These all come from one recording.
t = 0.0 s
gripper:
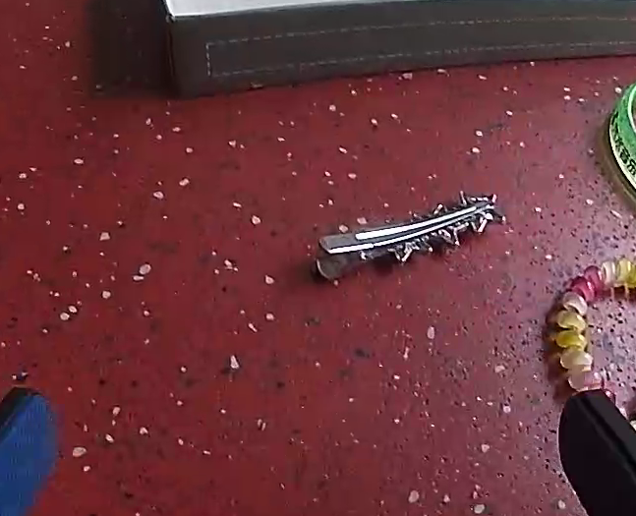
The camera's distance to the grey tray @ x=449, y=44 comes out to 22.4 centimeters.
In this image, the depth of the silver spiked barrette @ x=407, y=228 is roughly 18.1 centimeters.
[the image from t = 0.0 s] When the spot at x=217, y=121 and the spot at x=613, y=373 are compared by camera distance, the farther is the spot at x=217, y=121.
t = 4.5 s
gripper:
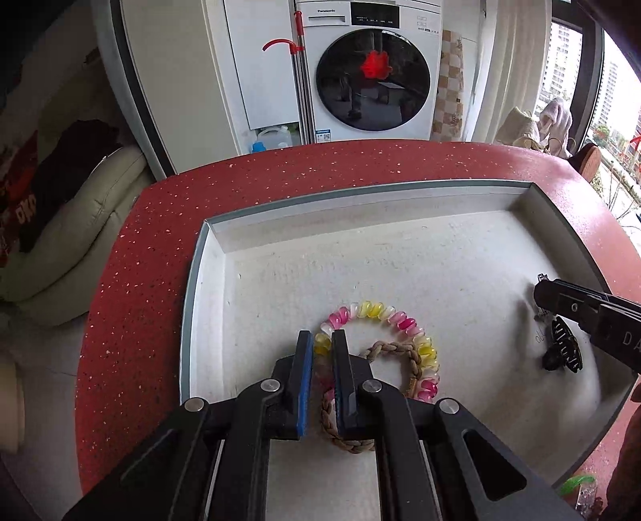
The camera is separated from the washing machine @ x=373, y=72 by 74.5 centimeters.
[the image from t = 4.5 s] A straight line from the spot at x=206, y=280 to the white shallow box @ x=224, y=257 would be 3.9 centimeters long.
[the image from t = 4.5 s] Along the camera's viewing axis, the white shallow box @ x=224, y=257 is 17.2 centimeters out.
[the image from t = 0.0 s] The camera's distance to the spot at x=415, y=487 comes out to 14.7 centimeters.
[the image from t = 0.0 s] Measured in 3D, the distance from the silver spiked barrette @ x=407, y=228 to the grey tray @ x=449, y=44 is 8.9 centimeters.
